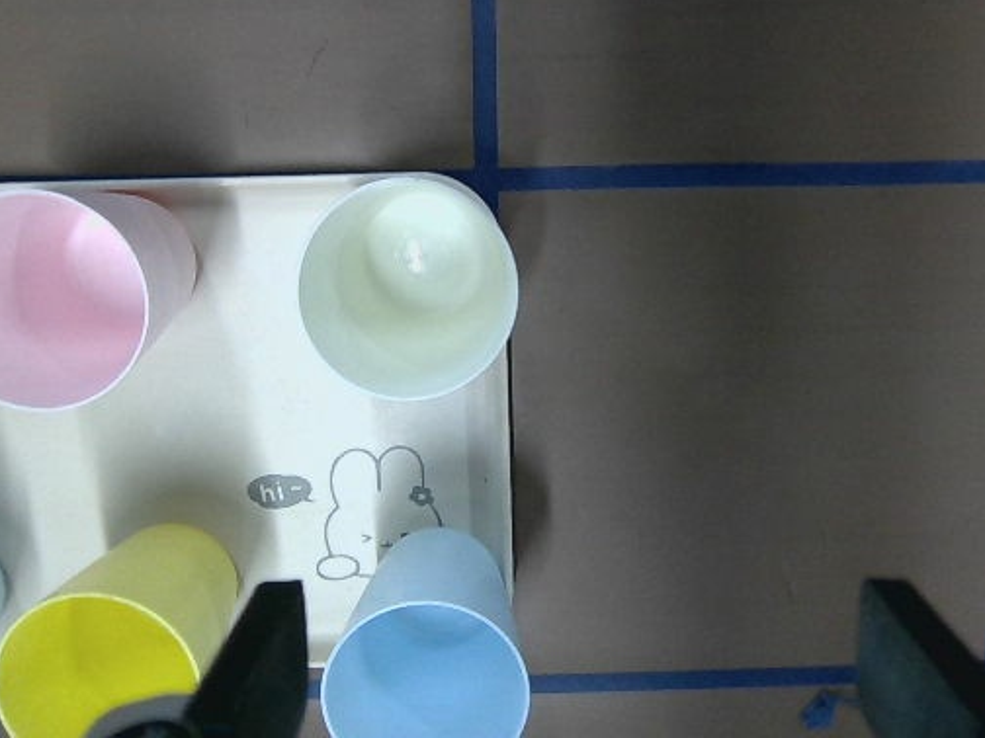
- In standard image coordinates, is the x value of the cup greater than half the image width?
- No
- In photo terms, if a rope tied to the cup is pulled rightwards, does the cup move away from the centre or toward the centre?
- Toward the centre
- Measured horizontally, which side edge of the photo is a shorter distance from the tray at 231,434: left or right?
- Left
